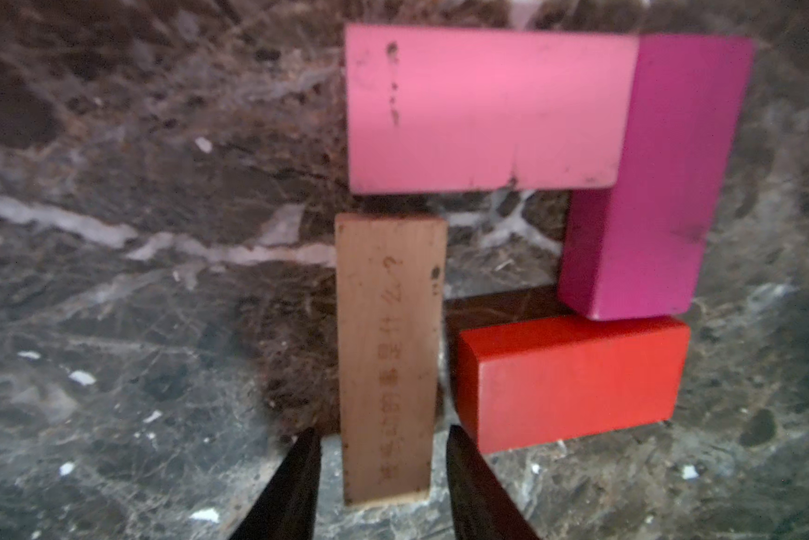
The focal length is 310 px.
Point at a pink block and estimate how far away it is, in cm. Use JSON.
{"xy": [475, 109], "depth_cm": 6.3}
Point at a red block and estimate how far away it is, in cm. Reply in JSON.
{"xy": [562, 377], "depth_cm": 8.3}
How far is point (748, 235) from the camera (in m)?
0.097
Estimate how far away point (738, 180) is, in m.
0.092
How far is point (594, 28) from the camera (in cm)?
7.6
